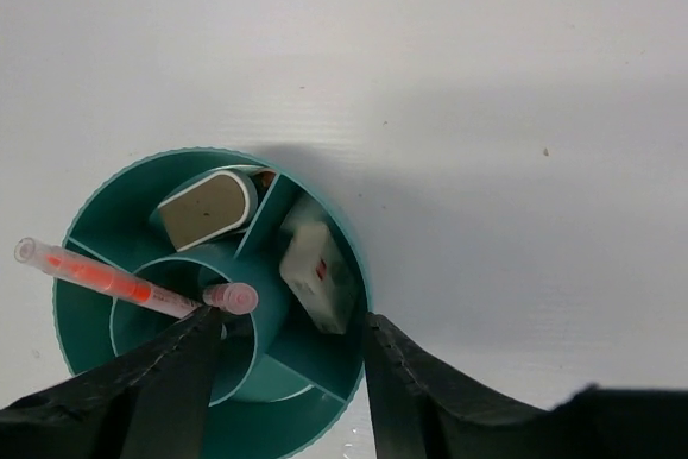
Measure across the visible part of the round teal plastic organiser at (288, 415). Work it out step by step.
Actual size: about 14.2 cm
Edge pixels: (156, 155), (326, 431)
Size in pixels = sqrt((326 - 156)^2 + (431 - 155)^2) = 324 px
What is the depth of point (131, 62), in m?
0.290
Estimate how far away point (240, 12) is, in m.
0.276
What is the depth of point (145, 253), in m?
0.241
